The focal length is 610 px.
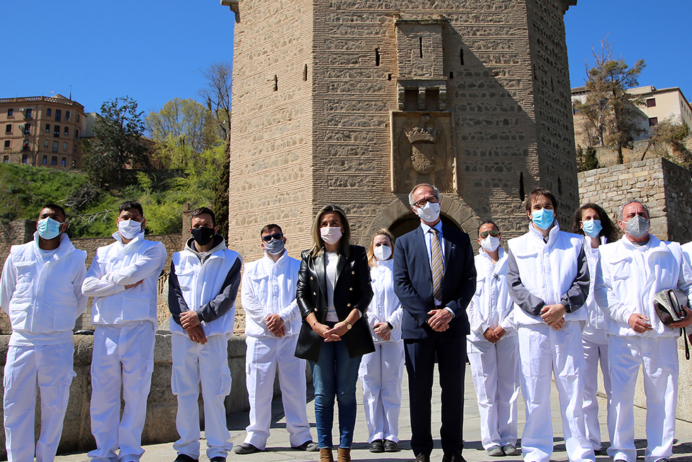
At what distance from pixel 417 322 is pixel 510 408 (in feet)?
4.50

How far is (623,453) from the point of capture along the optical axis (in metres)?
3.85

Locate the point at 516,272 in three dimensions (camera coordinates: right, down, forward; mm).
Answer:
(1210, 291, 4269)

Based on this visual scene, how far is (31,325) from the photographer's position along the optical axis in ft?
13.9

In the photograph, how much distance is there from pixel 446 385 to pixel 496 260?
6.09ft

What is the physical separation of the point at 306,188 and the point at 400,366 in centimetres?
807

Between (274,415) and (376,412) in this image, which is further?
(274,415)

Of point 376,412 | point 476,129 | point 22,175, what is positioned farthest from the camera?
point 22,175

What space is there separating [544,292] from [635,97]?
41191 millimetres

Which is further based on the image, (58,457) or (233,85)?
(233,85)

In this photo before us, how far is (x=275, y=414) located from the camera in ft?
23.1

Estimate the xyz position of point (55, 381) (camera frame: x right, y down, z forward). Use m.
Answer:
(-1.92, 0.99, 4.27)

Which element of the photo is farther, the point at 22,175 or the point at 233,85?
the point at 22,175

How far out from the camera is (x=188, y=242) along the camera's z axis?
4.97 m

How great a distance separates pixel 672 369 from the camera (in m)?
3.97

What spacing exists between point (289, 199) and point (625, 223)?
977 cm

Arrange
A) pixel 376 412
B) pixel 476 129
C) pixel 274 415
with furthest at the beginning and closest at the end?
pixel 476 129
pixel 274 415
pixel 376 412

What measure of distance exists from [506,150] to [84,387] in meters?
10.3

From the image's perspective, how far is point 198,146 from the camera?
149 ft

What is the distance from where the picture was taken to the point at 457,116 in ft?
44.1

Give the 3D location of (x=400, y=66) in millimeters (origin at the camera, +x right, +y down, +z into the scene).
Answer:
(1205, -3610, 13171)

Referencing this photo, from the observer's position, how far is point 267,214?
13.9 metres

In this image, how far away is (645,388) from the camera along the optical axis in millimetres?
4039
